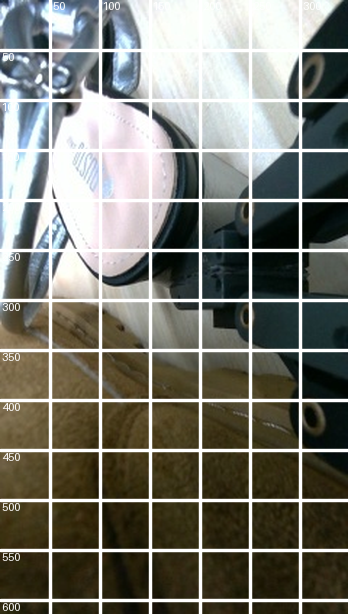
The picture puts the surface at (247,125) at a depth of 12.5cm.
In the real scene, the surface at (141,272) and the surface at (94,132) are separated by 4.8cm, point to point.
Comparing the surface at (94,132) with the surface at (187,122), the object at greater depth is the surface at (187,122).
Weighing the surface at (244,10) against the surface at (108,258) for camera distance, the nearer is the surface at (108,258).
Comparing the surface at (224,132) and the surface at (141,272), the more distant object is the surface at (224,132).
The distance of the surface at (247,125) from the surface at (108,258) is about 8.1cm.
